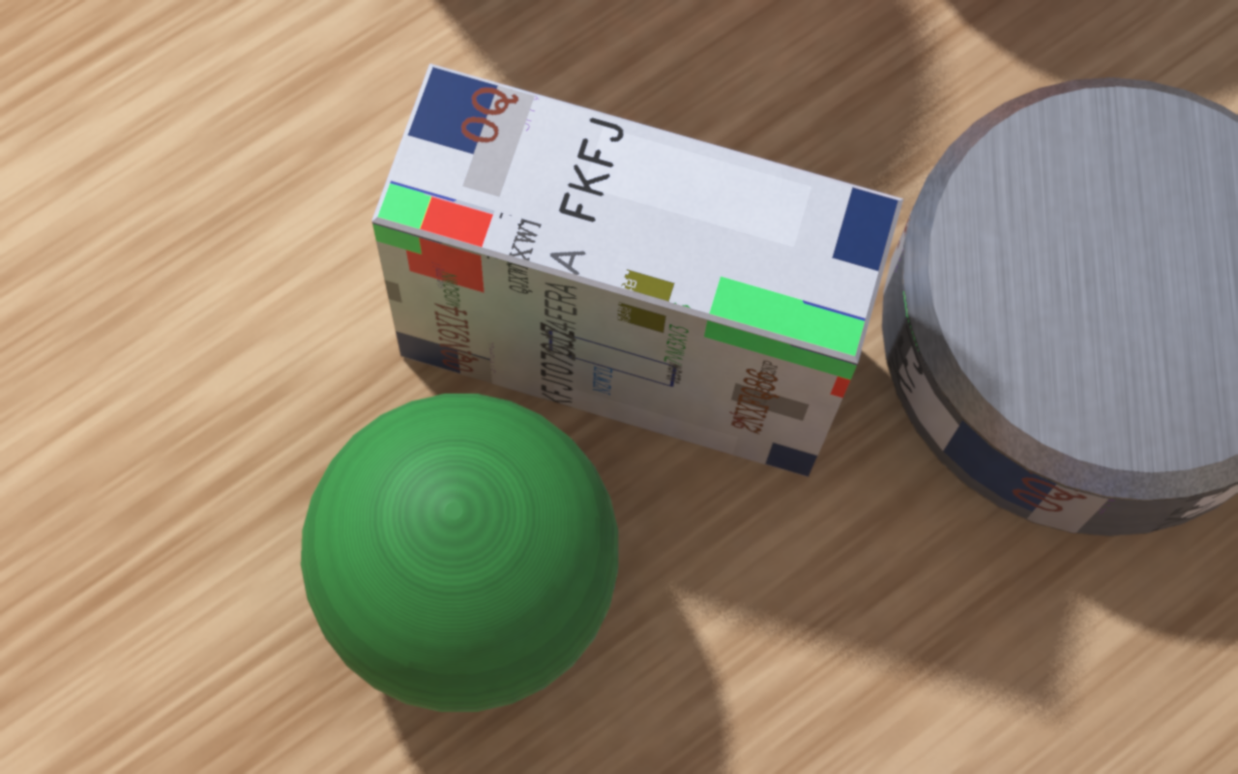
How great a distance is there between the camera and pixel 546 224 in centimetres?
34.1

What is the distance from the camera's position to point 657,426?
39.9 centimetres

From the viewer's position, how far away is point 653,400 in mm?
385

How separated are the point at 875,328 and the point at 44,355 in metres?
0.166

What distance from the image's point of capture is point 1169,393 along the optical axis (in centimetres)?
37.3

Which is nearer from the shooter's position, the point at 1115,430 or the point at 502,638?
the point at 502,638

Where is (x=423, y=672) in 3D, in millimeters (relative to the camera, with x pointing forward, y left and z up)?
(345, 33, -48)

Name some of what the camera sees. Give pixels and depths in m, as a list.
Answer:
- box [629,269]: 0.339 m

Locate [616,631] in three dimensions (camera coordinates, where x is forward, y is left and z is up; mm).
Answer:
(391, 0, -47)

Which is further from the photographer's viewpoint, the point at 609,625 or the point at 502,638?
the point at 609,625

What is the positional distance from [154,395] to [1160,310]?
0.194 meters

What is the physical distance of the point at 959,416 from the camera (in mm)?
375

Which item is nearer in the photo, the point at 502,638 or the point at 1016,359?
the point at 502,638

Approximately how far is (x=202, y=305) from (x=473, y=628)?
10.7cm

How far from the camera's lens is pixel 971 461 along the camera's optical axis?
0.386 m

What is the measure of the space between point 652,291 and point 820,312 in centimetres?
2.8

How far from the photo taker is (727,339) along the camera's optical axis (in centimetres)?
34.3

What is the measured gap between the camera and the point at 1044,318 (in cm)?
37.6
